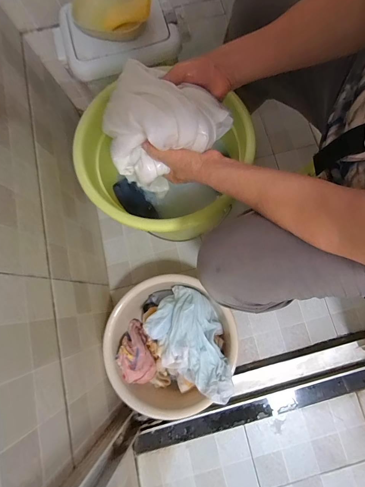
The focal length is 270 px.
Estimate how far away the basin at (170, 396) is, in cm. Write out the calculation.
Edge pixels: (170, 273), (170, 421)
True size ~ 37.7 cm
Apparent size = 421 - 273 = 148 px
Distance = focal length * true size / apparent size = 270 * 37.7 / 148 = 68.8 cm
